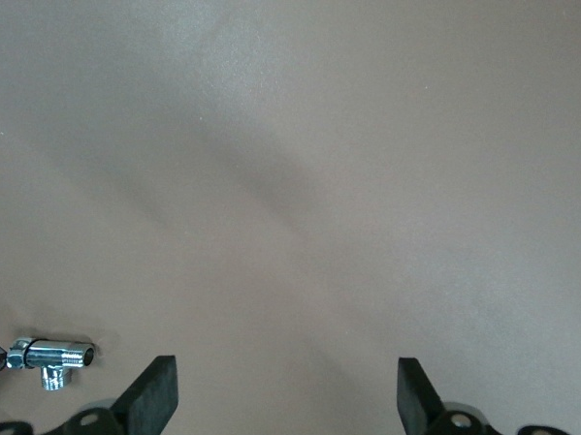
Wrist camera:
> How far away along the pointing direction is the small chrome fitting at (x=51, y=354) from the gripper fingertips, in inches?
5 inches
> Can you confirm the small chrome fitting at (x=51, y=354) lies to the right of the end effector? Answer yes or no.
no
